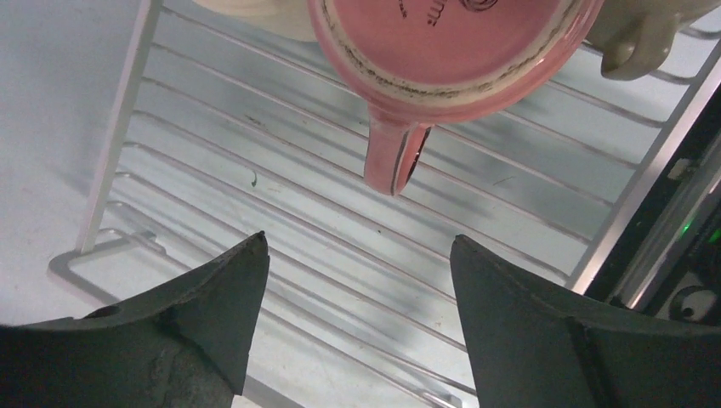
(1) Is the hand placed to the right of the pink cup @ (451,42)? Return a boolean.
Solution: False
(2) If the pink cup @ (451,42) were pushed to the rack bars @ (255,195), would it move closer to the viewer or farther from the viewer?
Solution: Farther
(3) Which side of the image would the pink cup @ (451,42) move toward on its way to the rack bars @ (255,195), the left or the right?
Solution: Left
